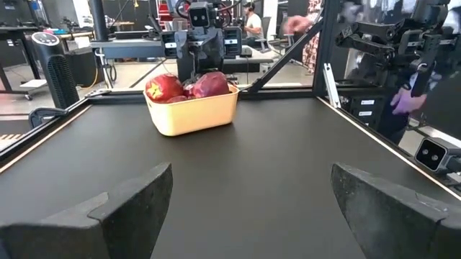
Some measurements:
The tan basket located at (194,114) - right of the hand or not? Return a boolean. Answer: false
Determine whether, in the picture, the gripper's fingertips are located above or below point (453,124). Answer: below
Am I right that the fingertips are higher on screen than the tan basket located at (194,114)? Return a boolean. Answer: false
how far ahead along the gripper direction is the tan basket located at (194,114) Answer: 38.9 cm
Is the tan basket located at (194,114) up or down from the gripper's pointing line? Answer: down
